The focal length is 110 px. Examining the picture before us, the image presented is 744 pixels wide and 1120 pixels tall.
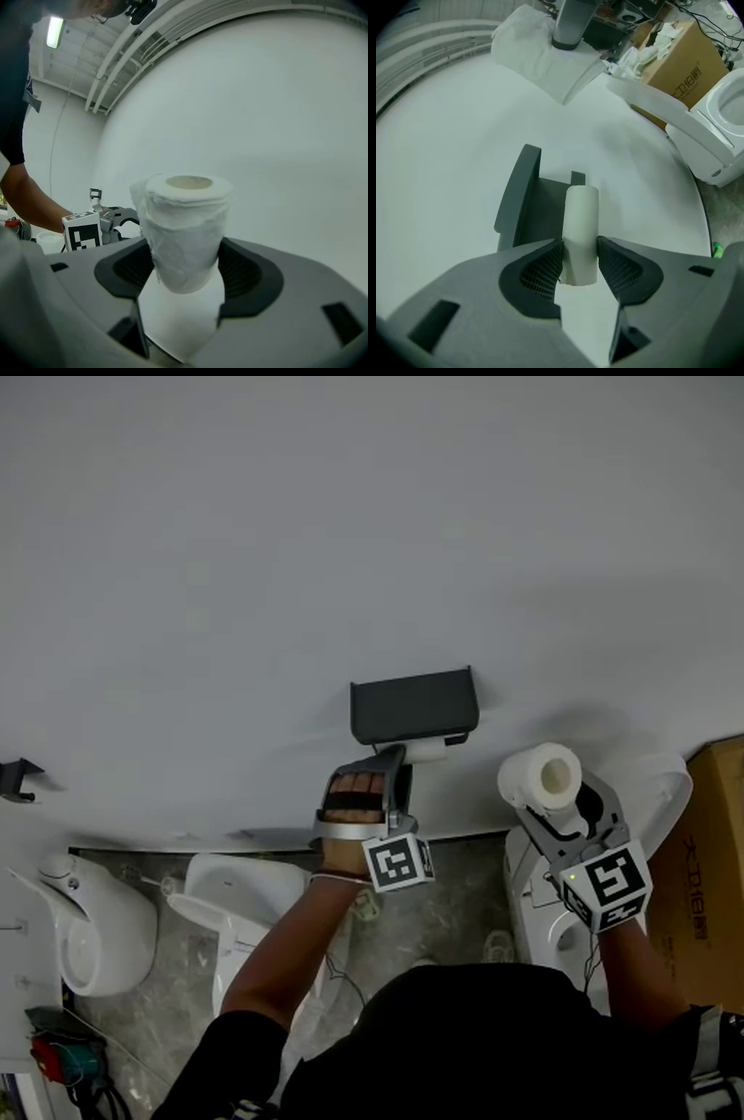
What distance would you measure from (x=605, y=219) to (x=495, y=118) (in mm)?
394

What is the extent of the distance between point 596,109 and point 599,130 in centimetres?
17.7

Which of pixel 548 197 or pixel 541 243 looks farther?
pixel 548 197

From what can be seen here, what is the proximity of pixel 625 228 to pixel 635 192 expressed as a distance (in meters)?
0.12

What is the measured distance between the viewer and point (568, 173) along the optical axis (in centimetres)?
24.3

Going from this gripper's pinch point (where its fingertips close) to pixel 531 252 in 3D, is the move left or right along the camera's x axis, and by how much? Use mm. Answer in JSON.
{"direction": "left", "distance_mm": 47}

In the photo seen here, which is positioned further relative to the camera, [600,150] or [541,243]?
[600,150]

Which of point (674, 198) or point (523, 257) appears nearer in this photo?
point (523, 257)

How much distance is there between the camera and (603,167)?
27.4cm

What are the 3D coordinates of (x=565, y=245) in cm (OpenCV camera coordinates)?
(0.4, 6.4, 10.4)

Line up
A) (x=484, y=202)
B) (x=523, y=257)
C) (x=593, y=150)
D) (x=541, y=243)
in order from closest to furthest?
(x=523, y=257) < (x=541, y=243) < (x=484, y=202) < (x=593, y=150)

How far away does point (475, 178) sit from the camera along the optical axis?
0.19 meters

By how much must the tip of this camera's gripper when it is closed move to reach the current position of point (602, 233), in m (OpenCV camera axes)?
(0.061, 0.047, 0.090)

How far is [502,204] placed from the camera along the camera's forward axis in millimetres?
97

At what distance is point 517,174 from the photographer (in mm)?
114

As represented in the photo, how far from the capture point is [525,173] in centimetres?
11.8

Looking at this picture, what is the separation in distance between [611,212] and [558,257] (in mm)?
172

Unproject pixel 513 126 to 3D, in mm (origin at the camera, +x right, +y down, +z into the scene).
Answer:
(-129, -154, 270)

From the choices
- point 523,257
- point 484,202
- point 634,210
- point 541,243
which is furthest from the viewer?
point 634,210

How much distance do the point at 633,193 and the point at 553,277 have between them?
0.28 meters

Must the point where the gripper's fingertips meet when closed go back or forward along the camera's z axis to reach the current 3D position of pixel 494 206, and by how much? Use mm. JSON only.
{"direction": "forward", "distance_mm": 73}

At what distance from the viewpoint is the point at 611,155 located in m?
0.30

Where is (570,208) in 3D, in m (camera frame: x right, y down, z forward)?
(0.011, 0.026, 0.111)

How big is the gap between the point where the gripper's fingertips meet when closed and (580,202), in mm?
34

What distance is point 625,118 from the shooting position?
0.47 metres

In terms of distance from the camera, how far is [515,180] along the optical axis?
111 mm

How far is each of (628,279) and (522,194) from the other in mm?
117
